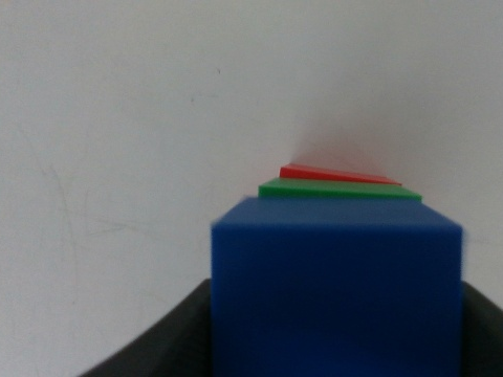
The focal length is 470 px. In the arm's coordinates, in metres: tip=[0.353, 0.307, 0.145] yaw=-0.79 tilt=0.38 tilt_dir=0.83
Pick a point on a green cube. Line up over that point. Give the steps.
Green cube: pixel (339, 191)
Where the gripper would land: (329, 318)
Error right in the image ≈ 0.005 m
Error up in the image ≈ 0.033 m
Image right, in the arm's axes = (cos(yaw), sin(yaw)) = (cos(-0.79), sin(-0.79)) = (0.704, -0.710)
Image up, in the arm's axes = (-sin(yaw), cos(yaw)) = (0.710, 0.704)
Move = error right × image right + error up × image up = 0.005 × (0.704, -0.710) + 0.033 × (0.710, 0.704) = (0.027, 0.020) m
Target = tip + move = (0.353, 0.307) + (0.027, 0.020) = (0.380, 0.327) m
Distance to move = √(0.027² + 0.020²) = 0.034 m
Lined up already (within 0.02 m)? 0.034 ≥ 0.02, so no
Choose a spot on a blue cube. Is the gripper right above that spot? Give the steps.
Blue cube: pixel (337, 283)
Where the gripper would land: (329, 318)
Error right in the image ≈ 0.002 m
Error up in the image ≈ 0.012 m
Image right, in the arm's axes = (cos(yaw), sin(yaw)) = (cos(-0.79), sin(-0.79)) = (0.704, -0.710)
Image up, in the arm's axes = (-sin(yaw), cos(yaw)) = (0.710, 0.704)
Move = error right × image right + error up × image up = 0.002 × (0.704, -0.710) + 0.012 × (0.710, 0.704) = (0.010, 0.007) m
Target = tip + move = (0.353, 0.307) + (0.010, 0.007) = (0.363, 0.314) m
Distance to move = √(0.010² + 0.007²) = 0.012 m
Lined up (within 0.02 m)? 0.012 < 0.02, so yes
